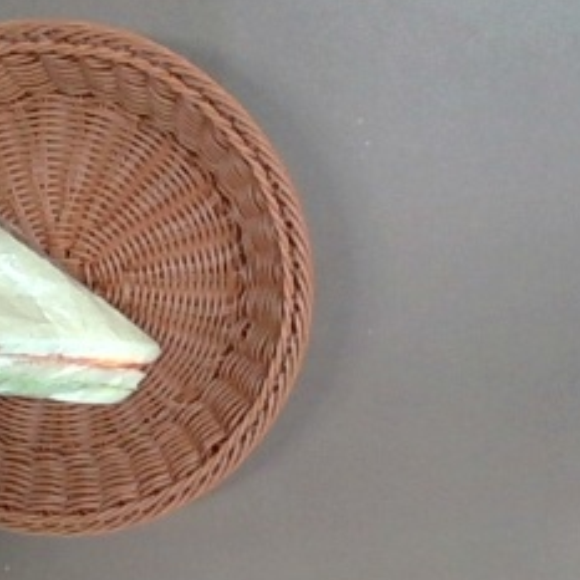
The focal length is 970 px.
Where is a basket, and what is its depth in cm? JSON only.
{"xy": [105, 150], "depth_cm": 56.1}
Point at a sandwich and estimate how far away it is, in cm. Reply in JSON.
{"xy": [11, 327], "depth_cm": 49.8}
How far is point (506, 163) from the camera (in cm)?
57.6
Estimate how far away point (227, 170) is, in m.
0.547
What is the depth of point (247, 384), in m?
0.571
